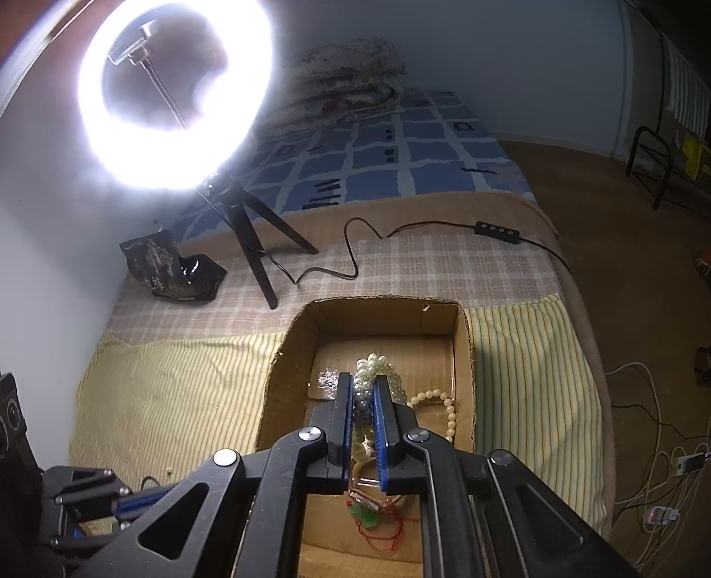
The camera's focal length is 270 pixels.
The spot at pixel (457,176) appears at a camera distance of 494 mm.
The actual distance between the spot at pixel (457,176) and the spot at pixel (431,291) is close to 322 mm.
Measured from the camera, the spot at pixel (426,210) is 427 mm away.
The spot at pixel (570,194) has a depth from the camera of 862 mm.
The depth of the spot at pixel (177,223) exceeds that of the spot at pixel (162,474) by 459 mm.
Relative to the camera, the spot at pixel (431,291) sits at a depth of 334 mm.
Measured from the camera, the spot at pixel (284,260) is 437 mm away.
